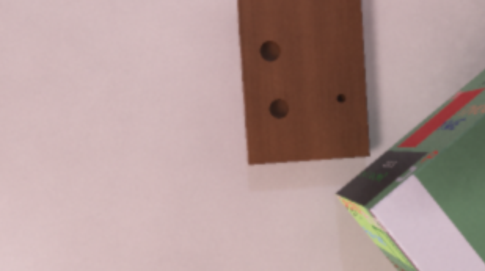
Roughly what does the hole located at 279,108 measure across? 1 centimeter
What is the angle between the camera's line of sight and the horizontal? 87°
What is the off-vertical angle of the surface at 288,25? 90°
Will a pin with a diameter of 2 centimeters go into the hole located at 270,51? nope
